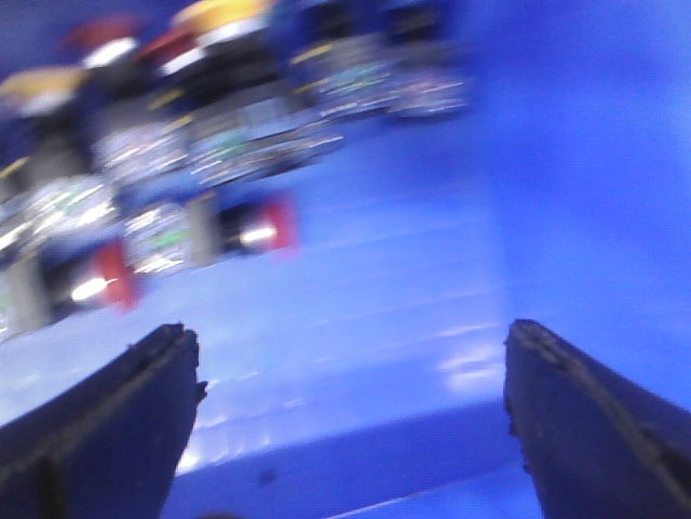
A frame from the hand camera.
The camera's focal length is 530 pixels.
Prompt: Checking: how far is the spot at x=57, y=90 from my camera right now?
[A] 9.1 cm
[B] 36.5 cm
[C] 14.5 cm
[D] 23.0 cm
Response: D

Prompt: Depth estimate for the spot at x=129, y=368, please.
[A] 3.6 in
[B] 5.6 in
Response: A

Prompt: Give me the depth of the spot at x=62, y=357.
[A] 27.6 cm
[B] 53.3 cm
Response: A

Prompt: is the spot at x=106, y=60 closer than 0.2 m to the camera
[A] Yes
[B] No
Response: B

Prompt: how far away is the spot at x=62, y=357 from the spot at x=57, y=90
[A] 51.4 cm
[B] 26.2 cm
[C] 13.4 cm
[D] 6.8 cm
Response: C

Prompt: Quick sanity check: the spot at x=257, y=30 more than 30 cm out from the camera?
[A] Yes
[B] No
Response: B

